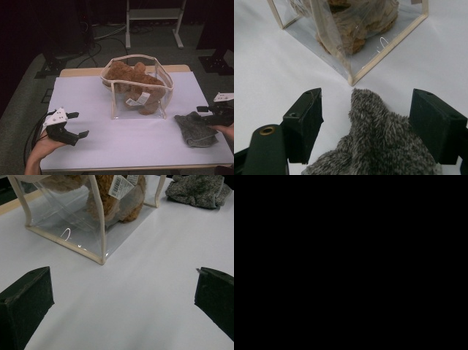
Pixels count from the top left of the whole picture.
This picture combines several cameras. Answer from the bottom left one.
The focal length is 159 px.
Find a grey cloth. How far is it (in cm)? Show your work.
Pixel: (196, 189)
Edges: (165, 192), (231, 192)
Size in the image = 231 - 165 = 66 px
Actual size ≈ 16.2 cm
Distance = focal length × actual size / size in the image = 159 × 16.2 / 66 = 39.0 cm
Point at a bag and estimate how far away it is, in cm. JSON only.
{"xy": [64, 230], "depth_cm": 33.8}
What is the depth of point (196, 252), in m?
0.296
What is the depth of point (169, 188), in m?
0.426
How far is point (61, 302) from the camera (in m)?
0.224
